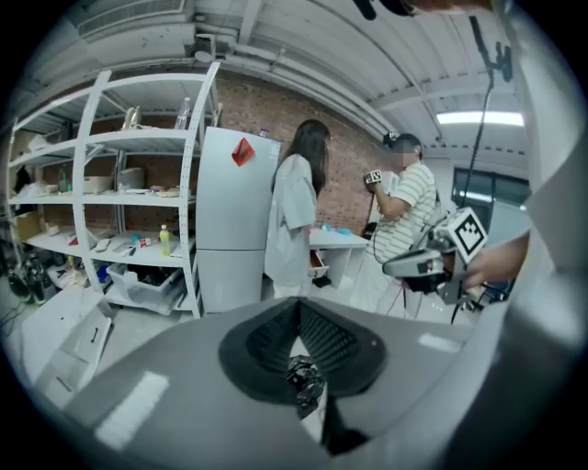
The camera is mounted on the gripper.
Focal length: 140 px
Question: Which is closer to the camera if you compare the fridge and the point at x=269, y=255? If it isn't there, say "N/A".
Answer: the point at x=269, y=255

Question: Judging from the image, how far is the point at x=205, y=207 from the point at x=352, y=278?
Answer: 2181 millimetres

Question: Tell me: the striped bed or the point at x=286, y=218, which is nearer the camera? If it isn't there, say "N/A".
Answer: N/A

Question: Camera distance of the point at x=210, y=139?
Answer: 718 millimetres

